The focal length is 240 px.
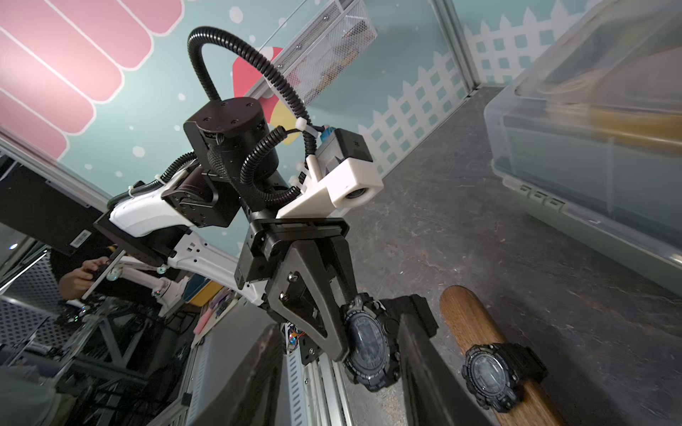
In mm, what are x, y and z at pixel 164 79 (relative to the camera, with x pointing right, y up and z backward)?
(-422, 291, -588)

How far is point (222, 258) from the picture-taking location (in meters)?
0.475

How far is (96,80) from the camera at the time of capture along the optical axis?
0.558 metres

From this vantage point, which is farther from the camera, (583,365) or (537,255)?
(537,255)

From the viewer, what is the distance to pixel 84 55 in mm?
536

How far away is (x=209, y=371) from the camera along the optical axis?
729 millimetres

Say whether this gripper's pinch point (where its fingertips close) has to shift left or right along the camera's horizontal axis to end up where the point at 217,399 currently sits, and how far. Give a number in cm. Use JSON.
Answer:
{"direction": "left", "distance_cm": 2.8}

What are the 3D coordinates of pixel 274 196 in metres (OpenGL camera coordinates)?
(-0.058, 0.009, -0.226)

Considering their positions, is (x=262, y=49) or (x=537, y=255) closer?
(x=537, y=255)

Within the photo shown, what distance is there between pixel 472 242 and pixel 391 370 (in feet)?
1.248

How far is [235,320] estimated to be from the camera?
2.663 feet

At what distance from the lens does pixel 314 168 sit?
0.181 meters

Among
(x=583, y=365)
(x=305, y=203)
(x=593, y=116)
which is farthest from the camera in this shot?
(x=583, y=365)

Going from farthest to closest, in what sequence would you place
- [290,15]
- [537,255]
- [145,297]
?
[145,297]
[290,15]
[537,255]

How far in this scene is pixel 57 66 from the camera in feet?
1.748

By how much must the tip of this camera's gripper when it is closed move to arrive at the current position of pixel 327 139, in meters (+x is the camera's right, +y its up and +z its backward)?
(-0.006, 0.096, -0.079)

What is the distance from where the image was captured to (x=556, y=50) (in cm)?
29.5

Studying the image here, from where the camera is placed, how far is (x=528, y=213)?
1.335 feet

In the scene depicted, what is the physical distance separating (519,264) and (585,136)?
21.3 cm

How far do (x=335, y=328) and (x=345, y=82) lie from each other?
26.63 inches

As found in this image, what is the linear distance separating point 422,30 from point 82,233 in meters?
1.169

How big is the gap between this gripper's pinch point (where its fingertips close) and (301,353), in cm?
51.8

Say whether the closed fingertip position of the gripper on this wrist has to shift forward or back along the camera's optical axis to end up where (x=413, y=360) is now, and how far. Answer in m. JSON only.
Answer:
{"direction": "back", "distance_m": 0.021}

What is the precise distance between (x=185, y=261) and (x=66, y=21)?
1.825 feet

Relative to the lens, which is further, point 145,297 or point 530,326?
point 145,297

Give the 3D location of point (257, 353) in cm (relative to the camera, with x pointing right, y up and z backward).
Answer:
(-2.4, -4.2, -7.2)

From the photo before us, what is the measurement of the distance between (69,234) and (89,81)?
1.445 feet
